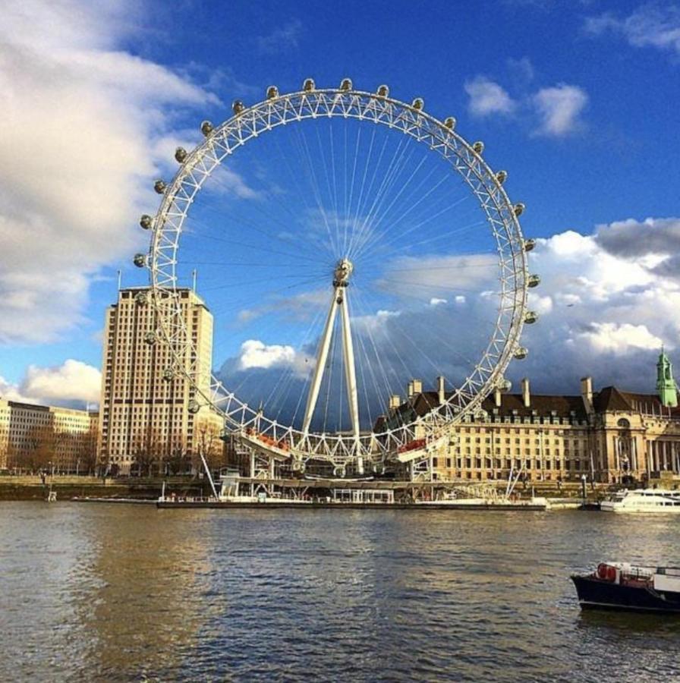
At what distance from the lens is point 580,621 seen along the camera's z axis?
91.7 feet

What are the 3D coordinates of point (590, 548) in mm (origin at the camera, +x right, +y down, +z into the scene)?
(15530, 12804, 50938)

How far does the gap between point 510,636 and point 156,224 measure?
56.7m

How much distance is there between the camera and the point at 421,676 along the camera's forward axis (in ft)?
69.9

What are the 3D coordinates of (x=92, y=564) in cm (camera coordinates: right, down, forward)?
(-1213, 1098, 4041)

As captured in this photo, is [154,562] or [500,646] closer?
[500,646]

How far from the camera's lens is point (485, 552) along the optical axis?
46812mm

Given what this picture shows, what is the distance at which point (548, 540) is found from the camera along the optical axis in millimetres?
55875

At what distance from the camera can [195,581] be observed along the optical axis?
3572cm

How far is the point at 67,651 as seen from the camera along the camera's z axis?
23328mm

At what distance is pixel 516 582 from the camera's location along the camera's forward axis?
117ft

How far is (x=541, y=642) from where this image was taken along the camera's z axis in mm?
25078

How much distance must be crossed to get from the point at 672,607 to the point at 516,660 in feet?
29.6

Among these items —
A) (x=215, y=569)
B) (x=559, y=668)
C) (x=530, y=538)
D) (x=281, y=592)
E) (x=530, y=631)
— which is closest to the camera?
(x=559, y=668)

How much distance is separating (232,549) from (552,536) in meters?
24.5

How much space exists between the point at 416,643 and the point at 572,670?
4773mm

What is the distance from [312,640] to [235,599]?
7.25 m

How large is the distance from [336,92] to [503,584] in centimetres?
5117

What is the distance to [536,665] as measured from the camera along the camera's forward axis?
73.9ft

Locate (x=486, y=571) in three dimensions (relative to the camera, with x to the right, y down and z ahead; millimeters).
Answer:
(6989, 10927, 39156)

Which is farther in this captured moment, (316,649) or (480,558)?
(480,558)

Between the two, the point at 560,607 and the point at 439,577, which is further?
the point at 439,577

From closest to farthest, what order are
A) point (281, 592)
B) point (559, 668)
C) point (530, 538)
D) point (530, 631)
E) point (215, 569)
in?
1. point (559, 668)
2. point (530, 631)
3. point (281, 592)
4. point (215, 569)
5. point (530, 538)
